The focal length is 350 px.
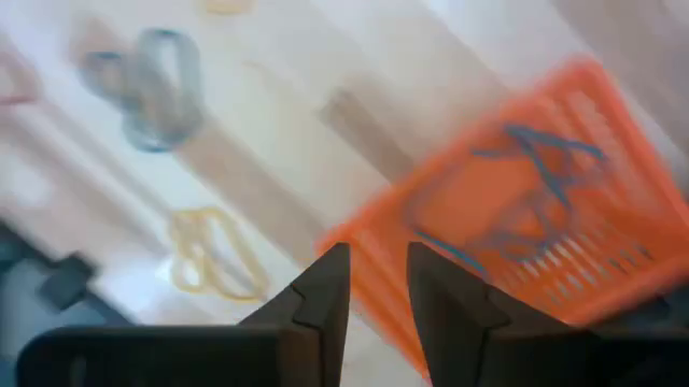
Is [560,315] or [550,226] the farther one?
[550,226]

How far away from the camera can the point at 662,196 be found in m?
0.16

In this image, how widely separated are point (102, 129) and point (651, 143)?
1.144ft

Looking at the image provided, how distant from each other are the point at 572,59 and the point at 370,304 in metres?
0.18

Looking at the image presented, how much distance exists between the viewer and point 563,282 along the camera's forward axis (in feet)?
0.68

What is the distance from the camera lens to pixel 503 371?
54 mm

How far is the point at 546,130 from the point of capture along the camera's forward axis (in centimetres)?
20.4

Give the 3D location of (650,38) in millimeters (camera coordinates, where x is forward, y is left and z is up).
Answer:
(185, -162, 84)

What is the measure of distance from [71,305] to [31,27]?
21.1 centimetres

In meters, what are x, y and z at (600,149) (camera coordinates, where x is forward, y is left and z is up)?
(0.203, -0.148, 0.027)

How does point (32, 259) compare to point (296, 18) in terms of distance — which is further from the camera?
point (32, 259)

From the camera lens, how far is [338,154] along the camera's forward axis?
22.5 centimetres

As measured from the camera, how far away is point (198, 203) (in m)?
0.25

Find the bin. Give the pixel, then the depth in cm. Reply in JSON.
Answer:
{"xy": [560, 247], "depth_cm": 22.0}

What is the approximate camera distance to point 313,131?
223mm

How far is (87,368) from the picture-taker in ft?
0.12

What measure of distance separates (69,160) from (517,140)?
0.31 meters
